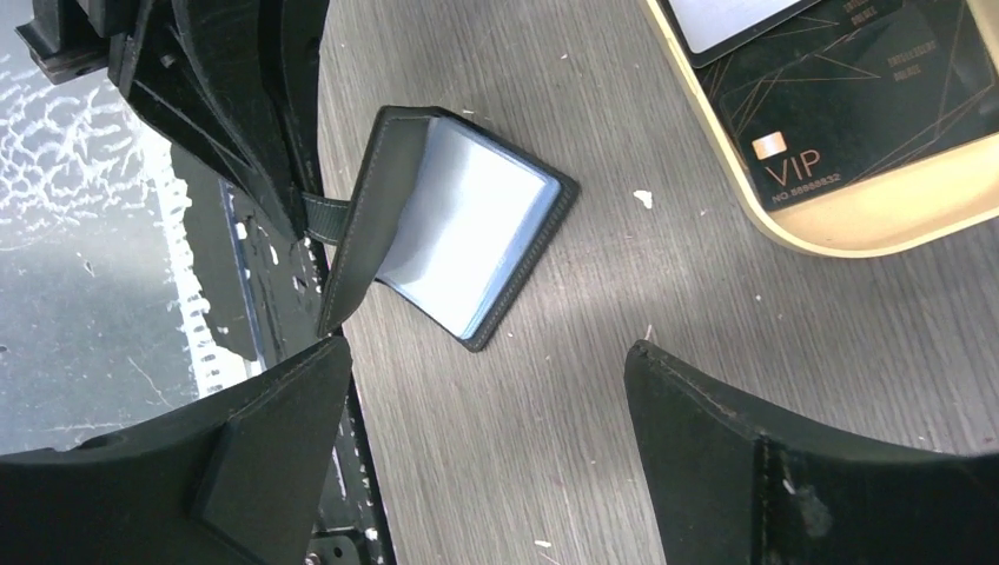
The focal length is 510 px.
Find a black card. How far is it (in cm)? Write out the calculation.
Pixel: (882, 100)
Opposite edges: (839, 41), (886, 170)
Size in the image = sqrt((886 - 839)^2 + (170 - 41)^2) = 137 px
Real size: about 5.4 cm
Distance = focal length * real size / size in the image = 510 * 5.4 / 137 = 20.1 cm
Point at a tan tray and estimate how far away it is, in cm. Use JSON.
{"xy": [897, 211], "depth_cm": 19.7}
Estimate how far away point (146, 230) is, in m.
0.38
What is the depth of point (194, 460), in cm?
7.3
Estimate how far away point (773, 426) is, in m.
0.08
